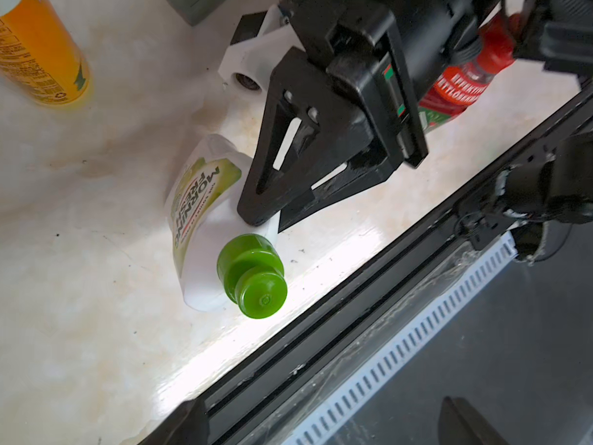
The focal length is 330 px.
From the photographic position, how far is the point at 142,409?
1.048 ft

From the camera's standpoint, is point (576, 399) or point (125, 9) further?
point (576, 399)

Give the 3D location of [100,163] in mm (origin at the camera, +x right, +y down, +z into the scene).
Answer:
(-175, -50, 313)

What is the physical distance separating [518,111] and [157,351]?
1.859 ft

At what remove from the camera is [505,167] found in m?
0.458

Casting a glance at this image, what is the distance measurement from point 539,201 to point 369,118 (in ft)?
1.189

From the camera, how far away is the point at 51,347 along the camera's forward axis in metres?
0.299

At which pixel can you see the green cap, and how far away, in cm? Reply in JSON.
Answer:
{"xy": [253, 277], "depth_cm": 15.1}

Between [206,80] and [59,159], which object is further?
[206,80]

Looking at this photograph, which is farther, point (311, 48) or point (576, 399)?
point (576, 399)

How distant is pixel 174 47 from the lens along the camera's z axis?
33.4 cm

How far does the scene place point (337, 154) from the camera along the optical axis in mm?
158

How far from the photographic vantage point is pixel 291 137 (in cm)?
19.4

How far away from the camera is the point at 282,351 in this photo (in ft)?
1.189

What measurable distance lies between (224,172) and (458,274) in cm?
36.0

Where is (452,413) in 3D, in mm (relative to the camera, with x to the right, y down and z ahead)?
(43, 49, 85)

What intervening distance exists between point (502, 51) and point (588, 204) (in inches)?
9.32

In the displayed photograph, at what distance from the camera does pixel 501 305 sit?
0.458 m
